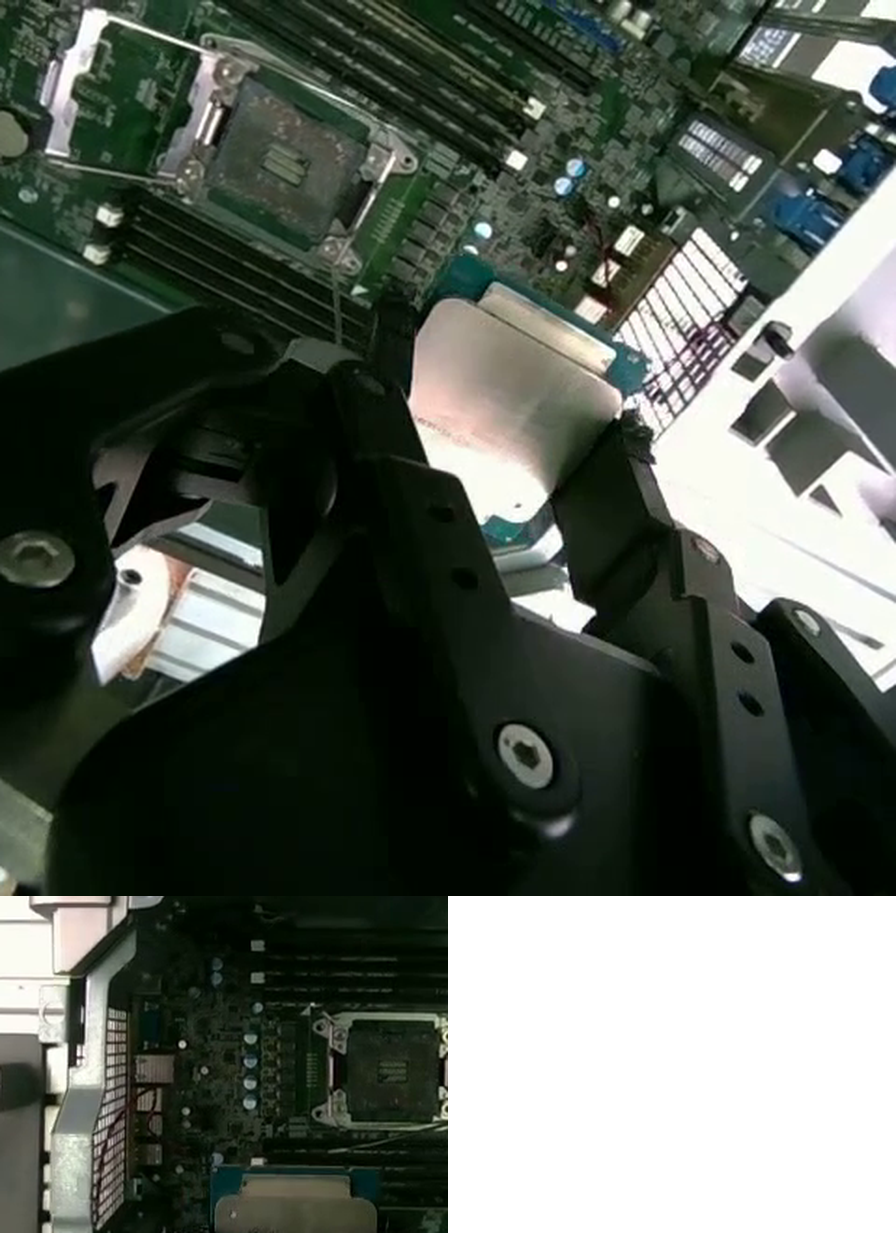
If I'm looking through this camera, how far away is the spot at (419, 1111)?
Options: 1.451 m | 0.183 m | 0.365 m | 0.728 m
0.365 m
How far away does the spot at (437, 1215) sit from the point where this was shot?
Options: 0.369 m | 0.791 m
0.369 m
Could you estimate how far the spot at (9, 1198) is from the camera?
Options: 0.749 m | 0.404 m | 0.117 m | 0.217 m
0.404 m
